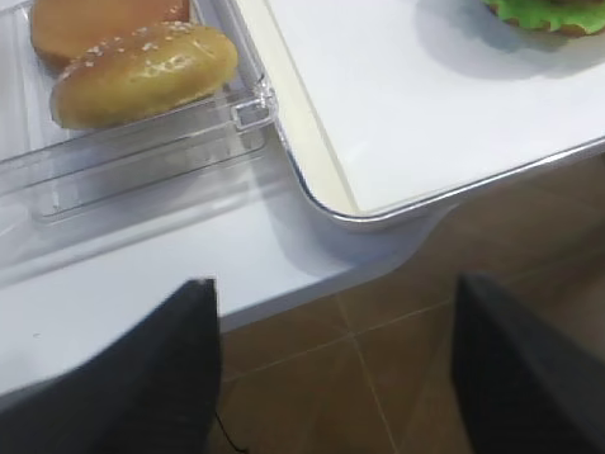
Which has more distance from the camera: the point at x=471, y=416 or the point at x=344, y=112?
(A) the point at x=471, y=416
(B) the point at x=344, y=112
B
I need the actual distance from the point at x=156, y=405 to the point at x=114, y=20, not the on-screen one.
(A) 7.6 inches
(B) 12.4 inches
B
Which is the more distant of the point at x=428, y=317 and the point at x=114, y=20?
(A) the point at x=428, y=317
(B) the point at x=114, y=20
A
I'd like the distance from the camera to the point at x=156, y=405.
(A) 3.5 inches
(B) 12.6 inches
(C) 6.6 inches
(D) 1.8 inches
A
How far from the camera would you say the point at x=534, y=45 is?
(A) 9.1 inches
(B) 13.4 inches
B
